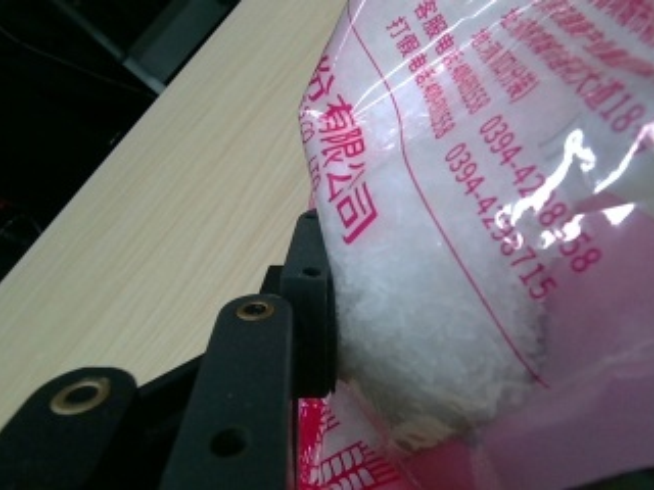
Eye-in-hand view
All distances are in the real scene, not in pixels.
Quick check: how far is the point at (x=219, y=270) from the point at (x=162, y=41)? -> 1482 millimeters
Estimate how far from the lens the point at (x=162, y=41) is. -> 1499 millimeters
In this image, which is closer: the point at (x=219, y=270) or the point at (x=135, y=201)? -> The point at (x=219, y=270)
